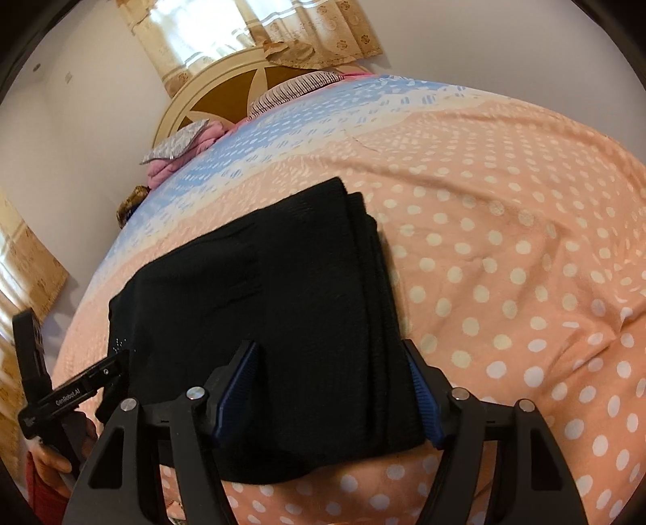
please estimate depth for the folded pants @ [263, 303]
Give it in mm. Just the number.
123

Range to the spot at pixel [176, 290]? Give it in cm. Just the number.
14.4

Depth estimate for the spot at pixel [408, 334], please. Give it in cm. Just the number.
11.0

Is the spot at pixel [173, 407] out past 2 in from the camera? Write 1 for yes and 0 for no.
1

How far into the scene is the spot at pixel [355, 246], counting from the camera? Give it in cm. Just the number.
11.7

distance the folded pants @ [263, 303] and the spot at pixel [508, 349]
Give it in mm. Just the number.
120

